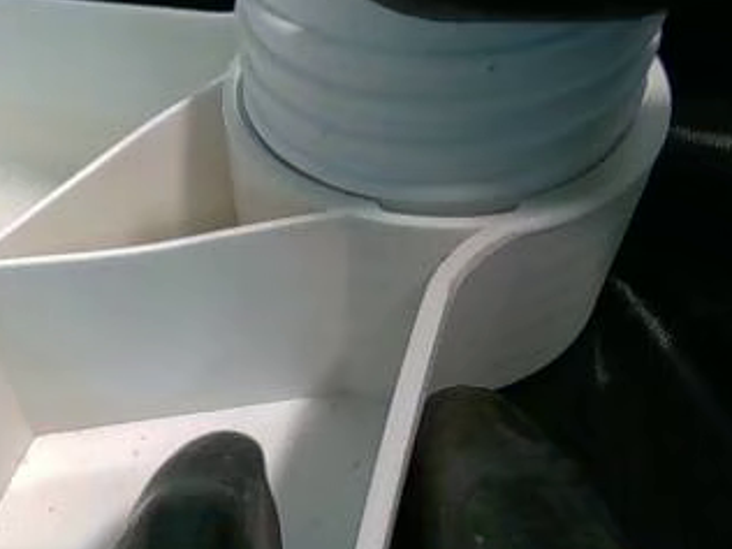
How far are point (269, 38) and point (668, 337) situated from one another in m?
0.078

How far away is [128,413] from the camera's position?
13.4 centimetres

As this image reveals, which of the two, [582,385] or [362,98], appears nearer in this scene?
[362,98]

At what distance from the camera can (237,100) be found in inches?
5.02

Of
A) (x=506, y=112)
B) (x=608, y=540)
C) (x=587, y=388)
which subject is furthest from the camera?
(x=587, y=388)

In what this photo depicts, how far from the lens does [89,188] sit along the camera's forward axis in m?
0.136

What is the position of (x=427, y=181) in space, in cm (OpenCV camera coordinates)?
(0.7, -1.0, 10.9)

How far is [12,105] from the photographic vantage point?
176 millimetres

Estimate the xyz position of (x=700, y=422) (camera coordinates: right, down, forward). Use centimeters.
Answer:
(4.6, 2.1, 13.7)

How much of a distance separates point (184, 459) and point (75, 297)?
42 mm

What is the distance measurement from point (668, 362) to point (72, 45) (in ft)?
0.367

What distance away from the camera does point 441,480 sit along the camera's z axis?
0.081 meters

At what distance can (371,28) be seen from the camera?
0.095m

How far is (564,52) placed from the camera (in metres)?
0.097

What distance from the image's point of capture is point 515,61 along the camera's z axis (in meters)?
0.096

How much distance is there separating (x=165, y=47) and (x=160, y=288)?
60 mm

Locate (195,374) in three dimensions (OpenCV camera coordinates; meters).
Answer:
(-0.023, 0.013, 0.126)

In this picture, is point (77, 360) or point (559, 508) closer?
point (559, 508)

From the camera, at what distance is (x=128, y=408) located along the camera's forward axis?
0.435 feet

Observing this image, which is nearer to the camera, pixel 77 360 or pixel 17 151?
pixel 77 360

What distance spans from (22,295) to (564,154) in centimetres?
6.9

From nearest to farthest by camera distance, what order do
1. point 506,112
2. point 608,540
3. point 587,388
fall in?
1. point 608,540
2. point 506,112
3. point 587,388

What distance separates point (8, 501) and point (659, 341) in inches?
3.84
